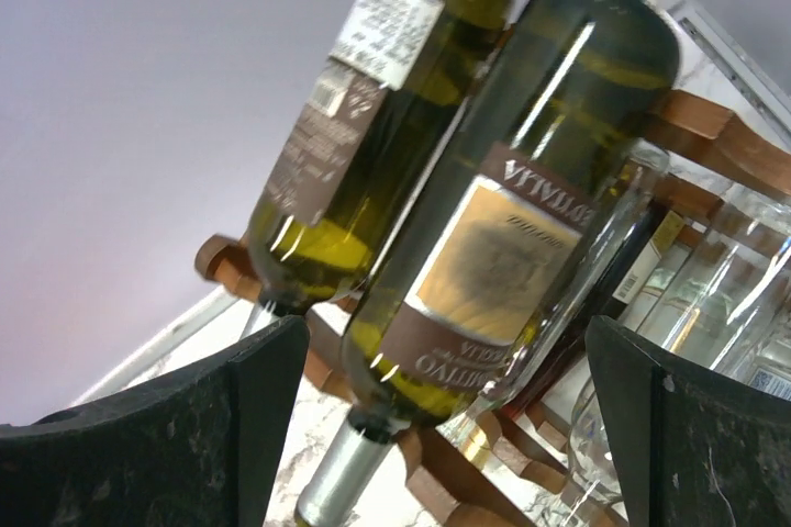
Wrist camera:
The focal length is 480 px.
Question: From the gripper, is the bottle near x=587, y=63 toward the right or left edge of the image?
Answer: right

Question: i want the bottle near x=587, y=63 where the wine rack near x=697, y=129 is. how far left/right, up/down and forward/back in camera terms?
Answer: 5.2 cm right / 1.8 cm down / 2.2 cm forward

